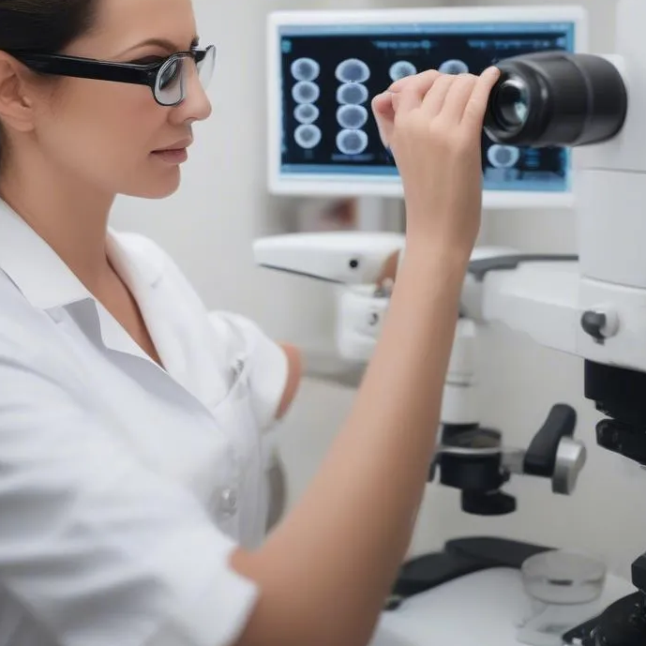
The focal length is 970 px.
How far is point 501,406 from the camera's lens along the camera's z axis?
1795 mm

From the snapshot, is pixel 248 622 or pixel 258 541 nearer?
pixel 248 622

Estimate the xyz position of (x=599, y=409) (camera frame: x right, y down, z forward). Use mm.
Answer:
(228, 71, 793)

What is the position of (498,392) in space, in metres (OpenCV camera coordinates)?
(0.33, 0.13, 1.79)

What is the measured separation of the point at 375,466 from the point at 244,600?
0.36 ft

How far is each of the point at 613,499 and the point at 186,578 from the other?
1293 millimetres

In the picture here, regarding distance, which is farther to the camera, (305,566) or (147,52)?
(147,52)

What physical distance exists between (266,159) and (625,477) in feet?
2.81

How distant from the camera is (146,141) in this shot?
0.85 m

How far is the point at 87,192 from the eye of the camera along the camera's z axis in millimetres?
902

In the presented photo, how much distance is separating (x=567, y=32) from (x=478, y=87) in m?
0.76

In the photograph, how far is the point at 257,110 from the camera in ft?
5.81

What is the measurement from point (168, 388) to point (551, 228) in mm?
1018

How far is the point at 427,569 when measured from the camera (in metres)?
1.15

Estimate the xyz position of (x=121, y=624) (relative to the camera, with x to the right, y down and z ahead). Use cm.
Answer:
(-12, 18, 60)

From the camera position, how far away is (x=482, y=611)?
3.47ft

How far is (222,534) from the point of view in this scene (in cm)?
62

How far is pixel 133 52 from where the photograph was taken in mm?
820

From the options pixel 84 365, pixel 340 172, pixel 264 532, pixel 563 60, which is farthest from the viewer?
pixel 340 172

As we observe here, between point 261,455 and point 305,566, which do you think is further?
point 261,455

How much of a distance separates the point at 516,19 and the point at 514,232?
458 millimetres

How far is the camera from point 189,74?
2.80 ft

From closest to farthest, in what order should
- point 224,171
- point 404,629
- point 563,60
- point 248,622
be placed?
1. point 248,622
2. point 563,60
3. point 404,629
4. point 224,171
